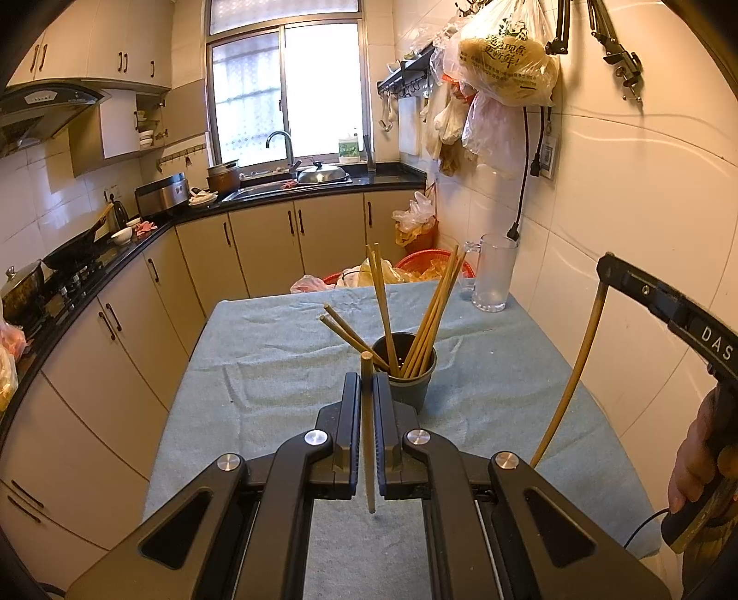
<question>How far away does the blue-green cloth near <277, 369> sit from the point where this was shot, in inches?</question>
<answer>18 inches</answer>
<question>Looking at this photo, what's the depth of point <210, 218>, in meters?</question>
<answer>1.31 meters</answer>
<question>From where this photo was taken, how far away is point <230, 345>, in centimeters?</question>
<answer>50 centimeters</answer>
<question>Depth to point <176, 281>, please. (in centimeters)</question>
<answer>131 centimeters</answer>
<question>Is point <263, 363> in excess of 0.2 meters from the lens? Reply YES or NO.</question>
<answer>YES</answer>
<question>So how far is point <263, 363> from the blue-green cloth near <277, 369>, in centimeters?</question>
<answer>3 centimeters</answer>
